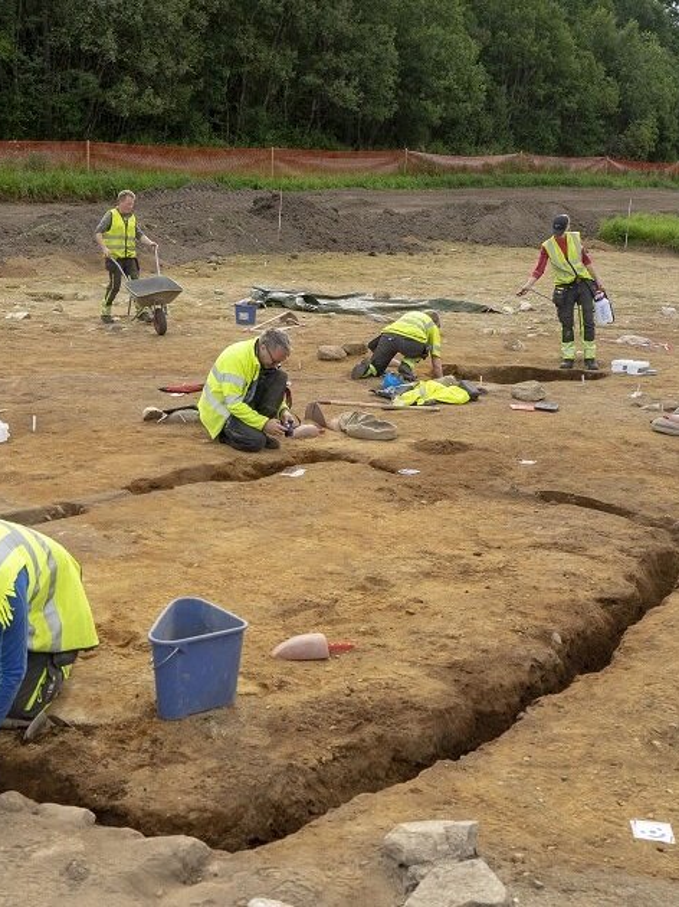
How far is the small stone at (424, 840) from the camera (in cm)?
346.7
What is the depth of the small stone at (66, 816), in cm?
375.6
